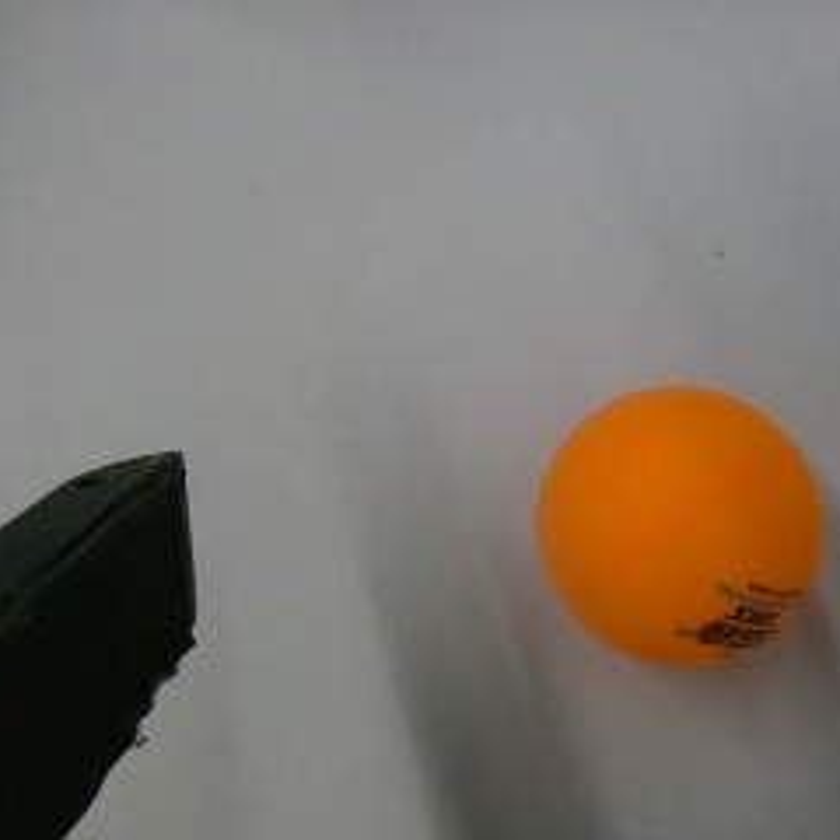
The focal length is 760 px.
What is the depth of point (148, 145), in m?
0.186
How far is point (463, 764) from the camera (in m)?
0.124
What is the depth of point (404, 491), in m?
0.143
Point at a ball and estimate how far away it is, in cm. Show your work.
Location: (680, 523)
Edge pixels: (537, 526), (820, 526)
Size in the image = 820 - 537 = 283 px
Actual size ≈ 3.8 cm
Depth = focal length · actual size / size in the image = 760 · 3.8 / 283 = 10.2 cm
